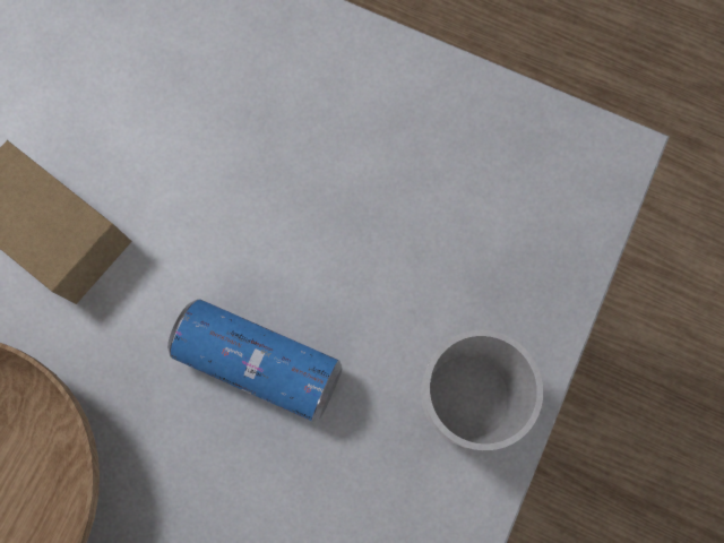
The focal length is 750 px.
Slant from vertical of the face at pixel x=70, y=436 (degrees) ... 56
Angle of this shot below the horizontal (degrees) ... 77
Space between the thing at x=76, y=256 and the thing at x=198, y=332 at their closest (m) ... 0.086
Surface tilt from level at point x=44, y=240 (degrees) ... 0
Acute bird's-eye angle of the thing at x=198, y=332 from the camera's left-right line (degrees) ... 24
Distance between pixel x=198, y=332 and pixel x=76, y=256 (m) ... 0.118
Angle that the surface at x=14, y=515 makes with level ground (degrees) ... 0
